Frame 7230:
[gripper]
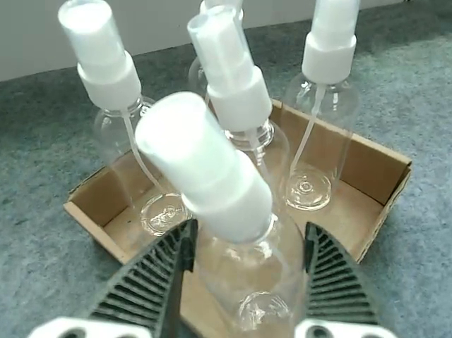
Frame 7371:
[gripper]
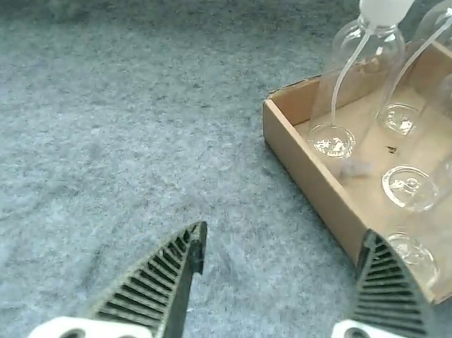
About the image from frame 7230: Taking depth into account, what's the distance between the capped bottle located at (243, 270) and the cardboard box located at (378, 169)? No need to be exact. 0.14 meters
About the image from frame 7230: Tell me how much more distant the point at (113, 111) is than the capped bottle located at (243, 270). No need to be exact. 0.04 meters
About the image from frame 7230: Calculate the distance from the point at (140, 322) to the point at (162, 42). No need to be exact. 0.34 meters
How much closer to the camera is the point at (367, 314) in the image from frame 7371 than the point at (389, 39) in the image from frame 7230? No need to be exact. 0.25 meters
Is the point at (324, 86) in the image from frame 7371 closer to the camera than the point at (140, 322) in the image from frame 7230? no
